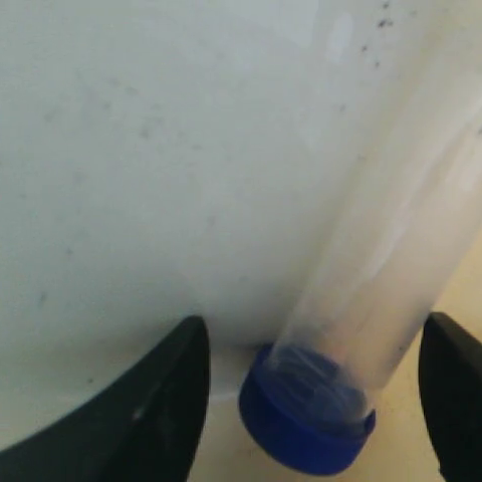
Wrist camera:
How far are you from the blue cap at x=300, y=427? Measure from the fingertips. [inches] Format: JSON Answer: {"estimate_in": 0.7}
